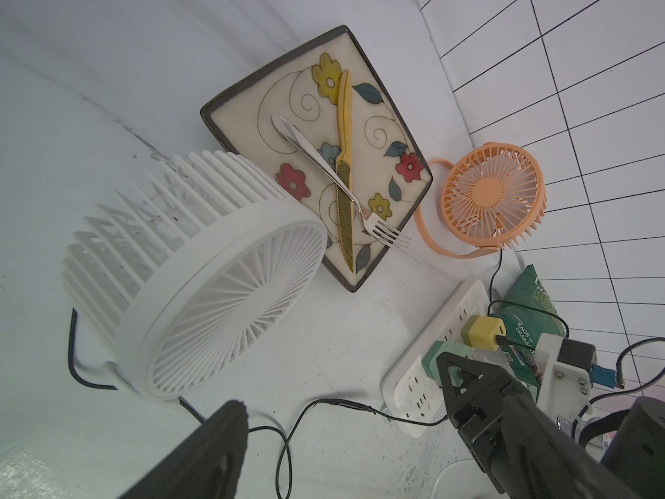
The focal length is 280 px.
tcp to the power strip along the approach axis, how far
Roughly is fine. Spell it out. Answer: seventeen centimetres
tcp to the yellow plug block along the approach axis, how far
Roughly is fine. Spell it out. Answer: twenty-three centimetres
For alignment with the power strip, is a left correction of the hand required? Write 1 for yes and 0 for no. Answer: 0
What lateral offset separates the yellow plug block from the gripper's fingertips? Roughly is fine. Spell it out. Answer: right: seventeen centimetres
